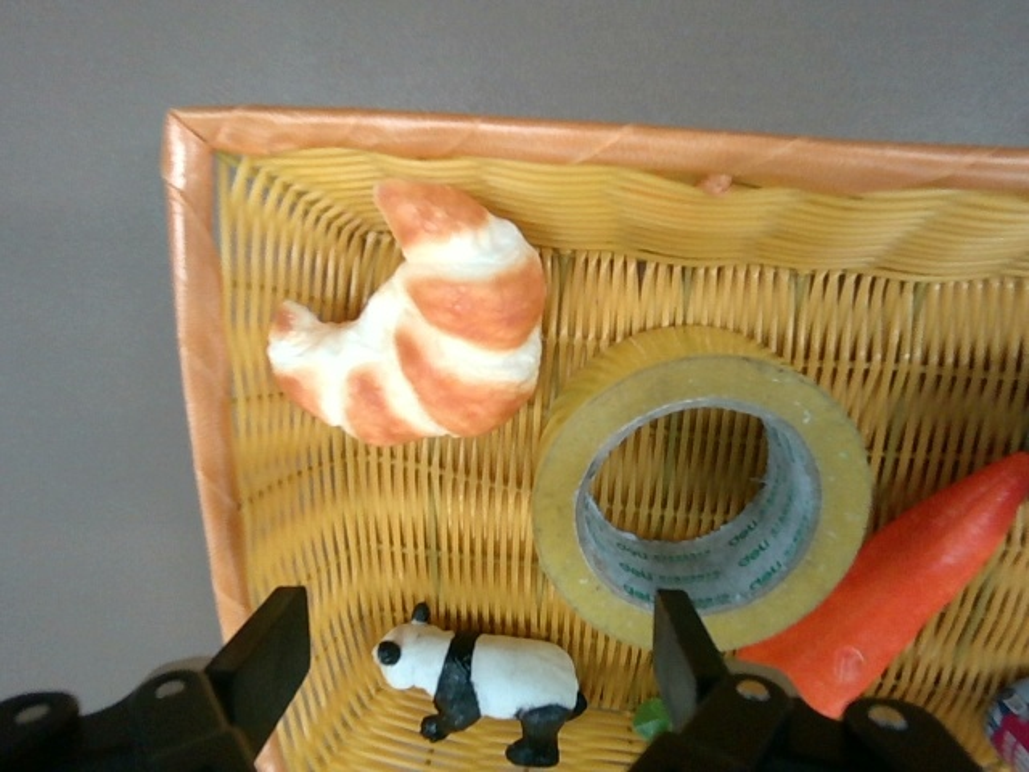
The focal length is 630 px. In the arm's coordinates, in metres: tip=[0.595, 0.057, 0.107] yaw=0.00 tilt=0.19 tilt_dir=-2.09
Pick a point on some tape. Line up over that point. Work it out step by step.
Tape: pixel (555, 500)
Spot straight below the gripper: (518, 477)
Gap right in the picture ~ 0.018 m
Gap up in the picture ~ 0.012 m (measured in the arm's xy plane; from this camera angle, the point appears below the landing spot)
Picture right, in the arm's axes = (cos(yaw), sin(yaw)) = (cos(0.00), sin(0.00)) = (1.000, 0.000)
Picture up, in the arm's axes = (-sin(yaw), cos(yaw)) = (0.000, 1.000)
Move = gap right * picture right + gap up * picture up = 0.018 * (1.000, 0.000) + 0.012 * (0.000, 1.000) = (0.018, 0.012) m
New position = tip + move = (0.595, 0.057) + (0.018, 0.012) = (0.613, 0.069) m
Length of the move = sqrt(0.018**2 + 0.012**2) = 0.022 m
Lined up already (within 0.02 m)? 0.022 >= 0.02, so no
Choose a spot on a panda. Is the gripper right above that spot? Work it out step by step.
Panda: pixel (483, 674)
Spot straight below the gripper: (518, 477)
Gap right in the picture ~ -0.014 m
Gap up in the picture ~ -0.077 m
Picture right, in the arm's axes = (cos(yaw), sin(yaw)) = (cos(0.00), sin(0.00)) = (1.000, 0.000)
Picture up, in the arm's axes = (-sin(yaw), cos(yaw)) = (0.000, 1.000)
Move = gap right * picture right + gap up * picture up = -0.014 * (1.000, 0.000) + (-0.077) * (0.000, 1.000) = (-0.014, -0.077) m
New position = tip + move = (0.595, 0.057) + (-0.014, -0.077) = (0.581, -0.020) m
Length of the move = sqrt((-0.014)**2 + (-0.077)**2) = 0.078 m
Lined up (within 0.02 m)? 0.078 >= 0.02, so no
